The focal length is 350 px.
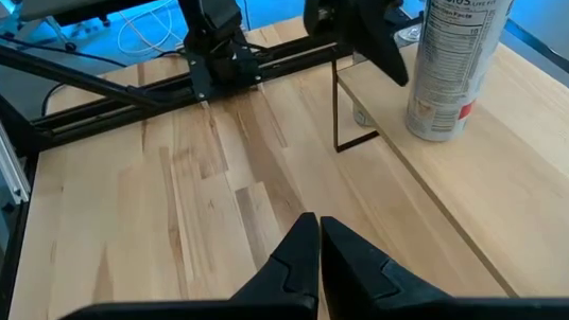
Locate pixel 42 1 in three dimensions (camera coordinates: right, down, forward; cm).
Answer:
(-59.6, -39.1, 86.8)

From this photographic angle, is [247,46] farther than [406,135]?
Yes

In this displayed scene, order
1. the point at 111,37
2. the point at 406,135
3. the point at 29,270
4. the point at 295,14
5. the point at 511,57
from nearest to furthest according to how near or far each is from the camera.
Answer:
the point at 406,135
the point at 511,57
the point at 29,270
the point at 295,14
the point at 111,37

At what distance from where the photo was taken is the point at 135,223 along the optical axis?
50.0 cm

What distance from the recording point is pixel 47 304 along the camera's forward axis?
439 millimetres

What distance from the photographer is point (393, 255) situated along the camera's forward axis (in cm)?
41.6

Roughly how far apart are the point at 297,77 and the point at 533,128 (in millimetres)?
413

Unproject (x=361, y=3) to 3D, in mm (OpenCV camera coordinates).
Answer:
(60, -122, 269)

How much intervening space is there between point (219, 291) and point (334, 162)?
243 millimetres

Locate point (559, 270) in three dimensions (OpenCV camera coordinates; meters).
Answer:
(0.201, 0.081, 0.242)

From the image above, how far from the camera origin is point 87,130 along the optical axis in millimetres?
628

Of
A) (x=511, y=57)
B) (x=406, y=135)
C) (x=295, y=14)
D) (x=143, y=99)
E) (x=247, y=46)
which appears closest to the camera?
(x=406, y=135)

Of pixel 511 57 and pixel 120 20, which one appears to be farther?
pixel 120 20

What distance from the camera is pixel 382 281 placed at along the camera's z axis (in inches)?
2.50

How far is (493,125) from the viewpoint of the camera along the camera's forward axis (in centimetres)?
33.4

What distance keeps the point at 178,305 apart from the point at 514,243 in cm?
29.8

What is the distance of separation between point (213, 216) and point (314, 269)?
0.436 metres

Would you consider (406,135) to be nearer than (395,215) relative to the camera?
Yes

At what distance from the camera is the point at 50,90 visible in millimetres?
766

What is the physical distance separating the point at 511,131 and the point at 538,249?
0.401 ft

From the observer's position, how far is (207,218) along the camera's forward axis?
0.487 m

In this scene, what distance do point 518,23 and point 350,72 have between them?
2164 millimetres

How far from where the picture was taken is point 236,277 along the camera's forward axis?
16.83 inches
